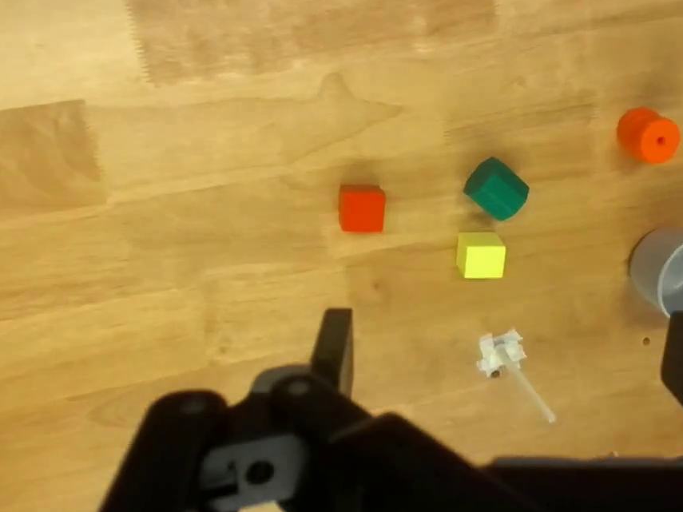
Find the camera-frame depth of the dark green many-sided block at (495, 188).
45.6 centimetres

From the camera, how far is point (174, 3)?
43.0 centimetres

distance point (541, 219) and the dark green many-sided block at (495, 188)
8.0 centimetres

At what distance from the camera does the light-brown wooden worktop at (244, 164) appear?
46.8 centimetres

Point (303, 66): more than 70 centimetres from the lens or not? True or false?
False

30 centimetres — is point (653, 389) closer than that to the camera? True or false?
False

